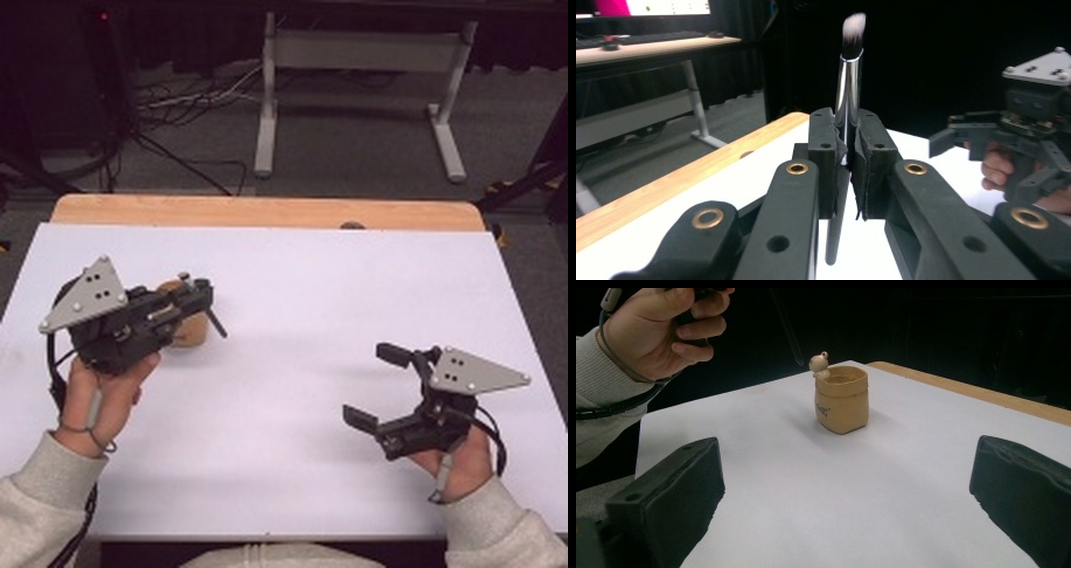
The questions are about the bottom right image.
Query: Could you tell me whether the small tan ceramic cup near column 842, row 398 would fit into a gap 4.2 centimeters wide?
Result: No.
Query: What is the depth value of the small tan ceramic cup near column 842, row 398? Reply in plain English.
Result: From the viewpoint of this photo, the small tan ceramic cup near column 842, row 398 is 33.4 centimeters away.
